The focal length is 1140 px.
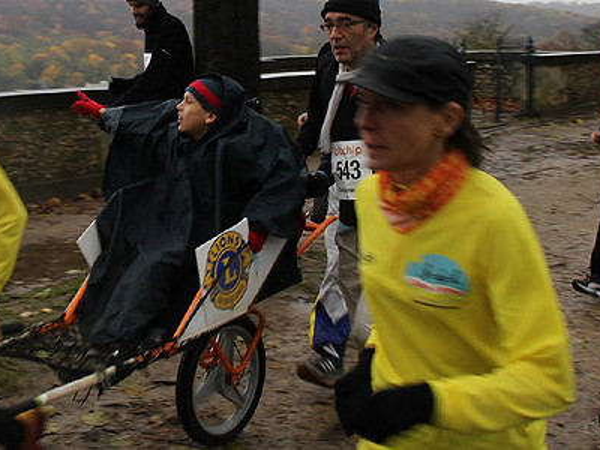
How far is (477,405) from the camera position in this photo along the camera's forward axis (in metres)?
2.23

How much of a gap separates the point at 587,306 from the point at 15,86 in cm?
607

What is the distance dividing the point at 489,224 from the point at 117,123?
328 cm

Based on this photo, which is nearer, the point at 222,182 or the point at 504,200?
the point at 504,200

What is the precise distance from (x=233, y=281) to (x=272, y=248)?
11.1 inches

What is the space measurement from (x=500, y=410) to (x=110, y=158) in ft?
11.1

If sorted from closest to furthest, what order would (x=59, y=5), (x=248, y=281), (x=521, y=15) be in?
1. (x=248, y=281)
2. (x=59, y=5)
3. (x=521, y=15)

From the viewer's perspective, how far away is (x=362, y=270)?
8.57ft

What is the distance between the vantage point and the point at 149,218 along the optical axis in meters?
5.12

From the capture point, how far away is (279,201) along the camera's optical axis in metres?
4.84

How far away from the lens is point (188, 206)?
16.5 ft

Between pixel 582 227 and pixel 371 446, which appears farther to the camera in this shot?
pixel 582 227

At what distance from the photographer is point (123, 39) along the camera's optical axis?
14.7 m

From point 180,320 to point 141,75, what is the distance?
11.0 ft

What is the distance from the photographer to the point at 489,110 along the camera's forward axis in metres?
17.7

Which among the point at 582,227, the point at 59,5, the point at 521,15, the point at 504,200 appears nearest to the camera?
the point at 504,200

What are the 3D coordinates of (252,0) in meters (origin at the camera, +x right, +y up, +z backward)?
(-0.33, 1.55, -7.88)

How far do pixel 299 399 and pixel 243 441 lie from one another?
61cm

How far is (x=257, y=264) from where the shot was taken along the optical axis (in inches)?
190

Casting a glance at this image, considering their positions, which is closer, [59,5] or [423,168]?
[423,168]

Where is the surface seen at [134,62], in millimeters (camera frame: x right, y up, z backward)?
(-1965, 1938, -13396)

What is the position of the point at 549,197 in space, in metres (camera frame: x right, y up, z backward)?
(2.36, 0.26, -11.14)

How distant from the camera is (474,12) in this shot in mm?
28408
